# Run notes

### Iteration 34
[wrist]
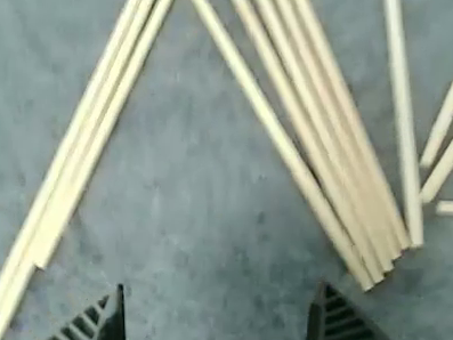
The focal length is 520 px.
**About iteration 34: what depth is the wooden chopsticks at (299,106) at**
Relative to the camera, the wooden chopsticks at (299,106) sit at a depth of 21.9 centimeters.

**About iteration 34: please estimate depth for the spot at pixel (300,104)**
From the lens, the spot at pixel (300,104) is about 22.0 centimeters away.


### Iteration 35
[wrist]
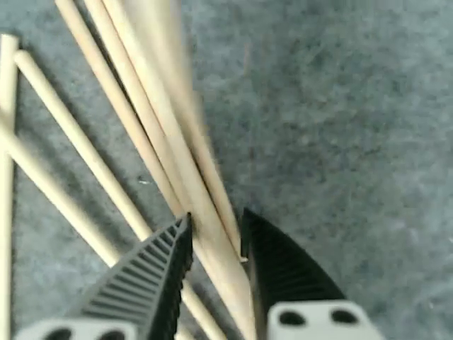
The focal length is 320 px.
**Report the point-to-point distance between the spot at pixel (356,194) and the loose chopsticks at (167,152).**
As the crow flies, the spot at pixel (356,194) to the loose chopsticks at (167,152) is 7.6 centimeters.

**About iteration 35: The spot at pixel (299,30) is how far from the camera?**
By my estimate, the spot at pixel (299,30) is 11.1 centimeters from the camera.


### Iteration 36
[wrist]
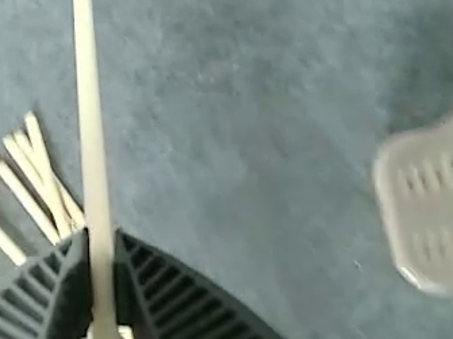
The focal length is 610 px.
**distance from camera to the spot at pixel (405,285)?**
The z-distance from the camera to the spot at pixel (405,285) is 27.8 centimeters.

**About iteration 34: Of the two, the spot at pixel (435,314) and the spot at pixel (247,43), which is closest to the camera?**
For the spot at pixel (435,314) versus the spot at pixel (247,43), closer to the camera is the spot at pixel (435,314).

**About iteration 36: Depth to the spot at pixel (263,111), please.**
Relative to the camera, the spot at pixel (263,111) sits at a depth of 28.4 centimeters.


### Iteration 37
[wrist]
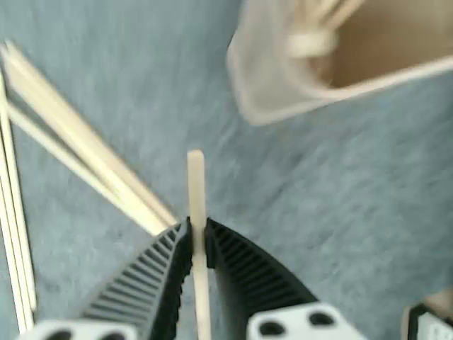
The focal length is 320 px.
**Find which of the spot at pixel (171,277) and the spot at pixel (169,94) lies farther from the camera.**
Comparing the spot at pixel (171,277) with the spot at pixel (169,94), the object at greater depth is the spot at pixel (169,94).

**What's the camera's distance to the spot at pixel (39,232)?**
The distance from the camera to the spot at pixel (39,232) is 26.7 centimeters.

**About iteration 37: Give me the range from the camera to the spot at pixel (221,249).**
Along the camera's viewing axis, the spot at pixel (221,249) is 10.7 centimeters out.

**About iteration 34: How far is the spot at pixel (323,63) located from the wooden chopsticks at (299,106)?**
Going straight from the spot at pixel (323,63) to the wooden chopsticks at (299,106) covers 2.1 centimeters.

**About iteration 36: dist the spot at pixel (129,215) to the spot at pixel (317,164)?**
A straight line from the spot at pixel (129,215) to the spot at pixel (317,164) would be 8.7 centimeters long.

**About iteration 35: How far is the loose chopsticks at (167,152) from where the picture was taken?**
From the lens, the loose chopsticks at (167,152) are about 12.3 centimeters away.

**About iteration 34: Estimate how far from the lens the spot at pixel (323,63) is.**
The range from the camera to the spot at pixel (323,63) is 22.3 centimeters.

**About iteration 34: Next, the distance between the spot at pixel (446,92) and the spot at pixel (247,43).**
distance from the spot at pixel (446,92) to the spot at pixel (247,43) is roughly 8.3 centimeters

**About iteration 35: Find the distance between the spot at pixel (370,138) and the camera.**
Looking through the camera, the spot at pixel (370,138) is about 12.0 centimeters away.

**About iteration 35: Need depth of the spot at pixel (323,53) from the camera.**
Looking through the camera, the spot at pixel (323,53) is about 11.3 centimeters away.

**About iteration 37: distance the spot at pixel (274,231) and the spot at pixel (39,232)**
As the crow flies, the spot at pixel (274,231) to the spot at pixel (39,232) is 19.3 centimeters.

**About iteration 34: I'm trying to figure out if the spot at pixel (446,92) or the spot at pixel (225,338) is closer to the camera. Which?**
Of the spot at pixel (446,92) and the spot at pixel (225,338), the one in front from the camera's view is the spot at pixel (225,338).

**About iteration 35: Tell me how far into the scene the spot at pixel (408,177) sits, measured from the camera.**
The spot at pixel (408,177) appears at a camera distance of 12.4 centimeters.

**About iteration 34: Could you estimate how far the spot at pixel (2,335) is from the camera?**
Along the camera's viewing axis, the spot at pixel (2,335) is 18.4 centimeters out.

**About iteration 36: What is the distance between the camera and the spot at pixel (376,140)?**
The spot at pixel (376,140) appears at a camera distance of 28.7 centimeters.

